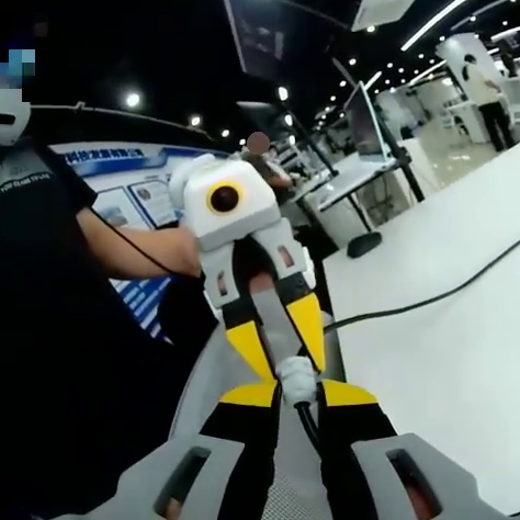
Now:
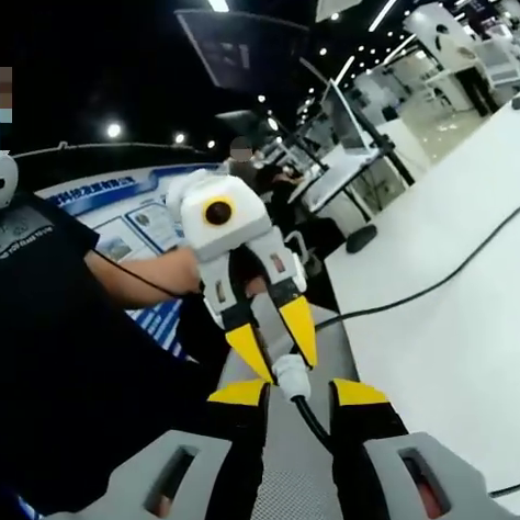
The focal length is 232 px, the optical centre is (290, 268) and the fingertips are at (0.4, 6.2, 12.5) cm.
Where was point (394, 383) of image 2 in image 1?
[385, 393]
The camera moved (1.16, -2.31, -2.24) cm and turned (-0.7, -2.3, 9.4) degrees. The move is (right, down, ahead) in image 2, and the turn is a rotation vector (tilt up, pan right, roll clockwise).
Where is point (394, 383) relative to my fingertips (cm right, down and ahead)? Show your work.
Match in image 1: (385, 393)
Lens distortion: significant, but it mostly cancels in the depth
With the camera's turn undone = (385, 393) rotated by (0.7, 2.3, -9.4) degrees = (415, 374)
Disparity in x = 415 - 394 = 21 px
Pixels from centre = 415 - 290 = 125 px
Depth = (focal length × move right - pixels from centre × move ahead) / disparity = (232 × 1.16 - 125 × (-2.24)) / 21 = (269.12 - (-280)) / 21 = 549.12 / 21 = 26.1 cm
Right of the camera ≈ 13.9 cm
Down from the camera ≈ 15.3 cm
From the fingertips = (right, down, depth) - fingertips = (13.9, 15.3, 26.1) - (0.4, 6.2, 12.5) = (13.5, 9.1, 13.6) cm
Would the fingertips close on that exact spot? no
